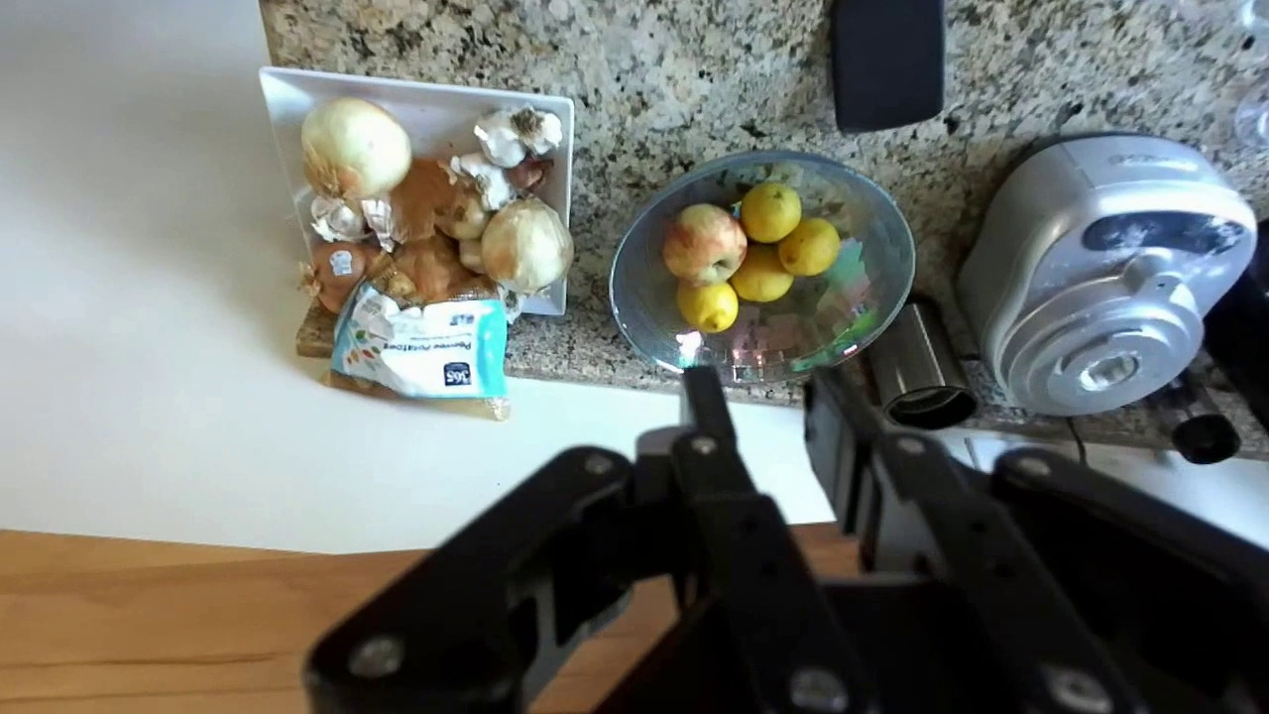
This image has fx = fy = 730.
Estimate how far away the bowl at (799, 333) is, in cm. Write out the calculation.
Physical size ≈ 28.9 cm
Edges: (611, 276), (914, 258)
Apparent size = √((914 - 611)² + (276 - 258)²) = 304 px
Depth = focal length · physical size / apparent size = 730 · 28.9 / 304 = 69.4 cm
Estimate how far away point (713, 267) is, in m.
0.722
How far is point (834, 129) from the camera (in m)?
0.703
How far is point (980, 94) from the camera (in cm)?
67.5
